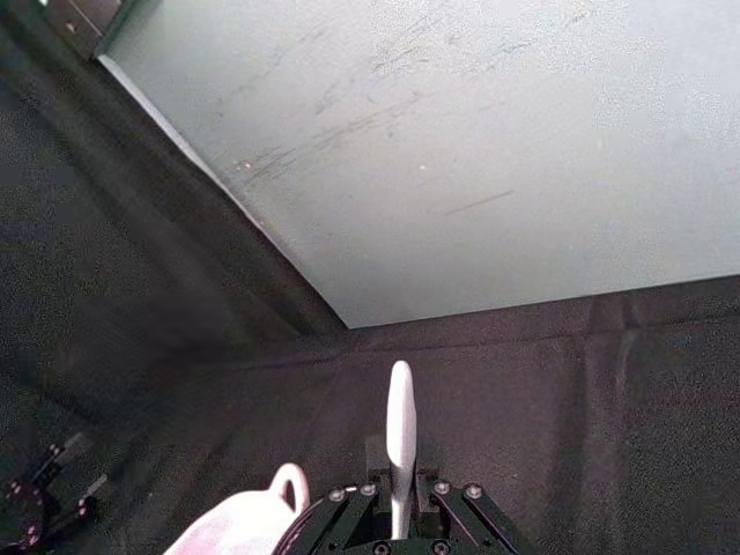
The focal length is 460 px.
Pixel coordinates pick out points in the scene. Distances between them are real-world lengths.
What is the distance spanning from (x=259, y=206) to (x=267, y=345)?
356 millimetres

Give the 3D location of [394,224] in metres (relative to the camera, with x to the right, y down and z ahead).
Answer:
(0.044, -0.094, 0.799)

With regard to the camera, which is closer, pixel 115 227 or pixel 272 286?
pixel 115 227

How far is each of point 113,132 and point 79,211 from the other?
0.496ft

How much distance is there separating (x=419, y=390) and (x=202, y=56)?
2.018 feet

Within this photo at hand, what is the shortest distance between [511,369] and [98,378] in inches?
30.38

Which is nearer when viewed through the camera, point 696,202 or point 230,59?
point 696,202

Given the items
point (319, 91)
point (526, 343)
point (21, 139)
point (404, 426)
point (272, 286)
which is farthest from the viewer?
point (272, 286)

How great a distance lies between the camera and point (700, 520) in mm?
226

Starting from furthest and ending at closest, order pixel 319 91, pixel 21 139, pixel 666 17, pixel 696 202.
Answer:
pixel 21 139 > pixel 319 91 > pixel 696 202 > pixel 666 17

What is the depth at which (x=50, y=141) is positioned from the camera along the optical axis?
762 millimetres

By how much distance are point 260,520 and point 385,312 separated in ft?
2.235

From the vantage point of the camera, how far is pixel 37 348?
2.501ft

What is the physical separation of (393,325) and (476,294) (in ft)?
1.247

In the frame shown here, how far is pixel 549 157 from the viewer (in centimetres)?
60.5

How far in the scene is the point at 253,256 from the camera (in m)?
0.919

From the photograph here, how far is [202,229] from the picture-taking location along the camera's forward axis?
35.02 inches

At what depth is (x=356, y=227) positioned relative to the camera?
83.8 centimetres

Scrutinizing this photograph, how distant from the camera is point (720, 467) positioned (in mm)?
237

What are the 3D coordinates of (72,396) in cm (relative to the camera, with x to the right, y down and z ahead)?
(-52.4, 20.8, 79.6)

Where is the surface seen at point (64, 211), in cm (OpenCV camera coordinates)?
(-52.8, -11.7, 78.0)

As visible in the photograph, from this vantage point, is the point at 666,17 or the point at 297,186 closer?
the point at 666,17

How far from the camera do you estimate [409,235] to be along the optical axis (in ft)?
2.625
